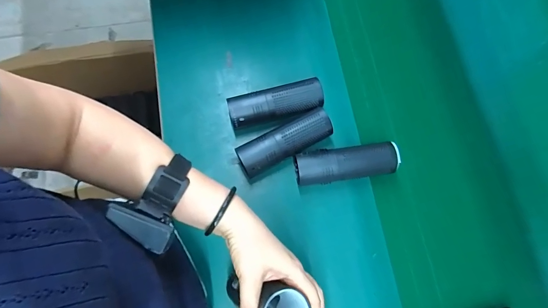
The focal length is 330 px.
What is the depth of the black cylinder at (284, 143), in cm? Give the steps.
Opposite edges: (240, 165), (329, 119)
Actual size ≈ 16.8 cm
Size in pixels = √((329 − 240)² + (165 − 119)²) = 100 px
Distance from the camera = focal length × actual size / size in pixels = 330 × 16.8 / 100 = 55.4 cm
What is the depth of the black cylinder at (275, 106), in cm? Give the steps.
Opposite edges: (228, 114), (323, 91)
Actual size ≈ 16.9 cm
Size in pixels = √((323 − 228)² + (114 − 91)²) = 98 px
Distance from the camera = focal length × actual size / size in pixels = 330 × 16.9 / 98 = 56.9 cm
